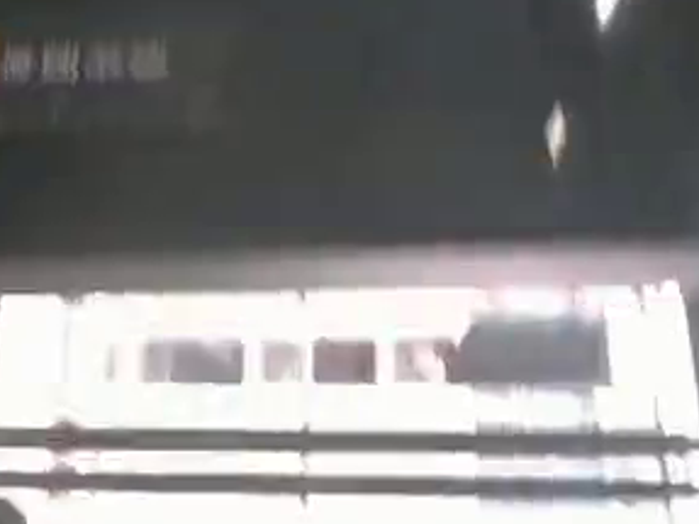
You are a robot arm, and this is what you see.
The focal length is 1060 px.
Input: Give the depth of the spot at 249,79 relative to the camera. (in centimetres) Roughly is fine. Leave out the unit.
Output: 38
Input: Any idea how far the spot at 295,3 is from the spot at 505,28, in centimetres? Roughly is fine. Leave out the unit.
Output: 7
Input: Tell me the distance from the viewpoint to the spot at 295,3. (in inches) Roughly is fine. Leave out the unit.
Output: 16
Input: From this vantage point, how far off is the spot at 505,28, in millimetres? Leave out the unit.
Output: 394
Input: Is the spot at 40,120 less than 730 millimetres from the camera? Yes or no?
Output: yes
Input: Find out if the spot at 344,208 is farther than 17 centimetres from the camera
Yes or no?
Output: yes
